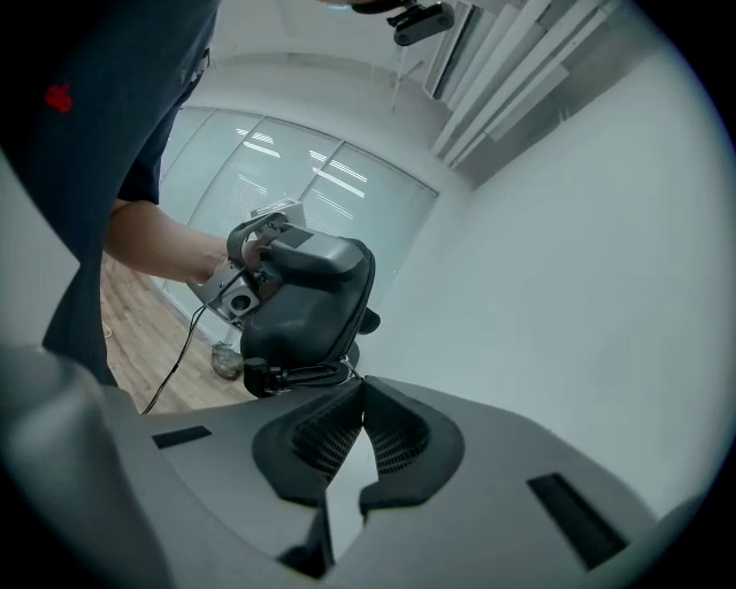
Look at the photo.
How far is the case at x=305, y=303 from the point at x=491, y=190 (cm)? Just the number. 169.6
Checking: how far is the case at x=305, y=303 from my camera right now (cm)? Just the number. 10.9
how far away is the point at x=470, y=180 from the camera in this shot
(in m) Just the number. 1.521
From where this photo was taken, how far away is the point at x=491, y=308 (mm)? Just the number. 625
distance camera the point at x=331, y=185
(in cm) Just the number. 149.3
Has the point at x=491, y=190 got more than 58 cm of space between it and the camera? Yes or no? Yes
